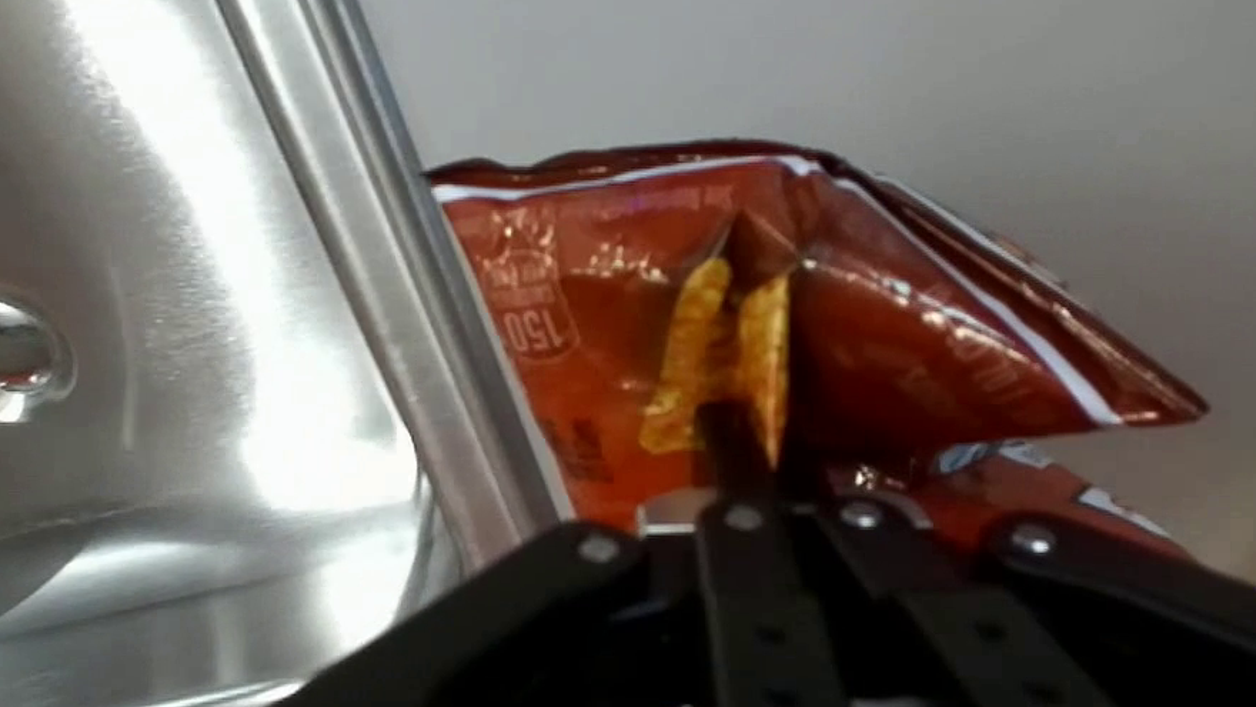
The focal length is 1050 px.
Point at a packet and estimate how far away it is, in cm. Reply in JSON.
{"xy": [707, 272], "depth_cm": 15.0}
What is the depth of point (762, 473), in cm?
14.1
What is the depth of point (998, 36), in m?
0.26
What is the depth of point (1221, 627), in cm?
10.3
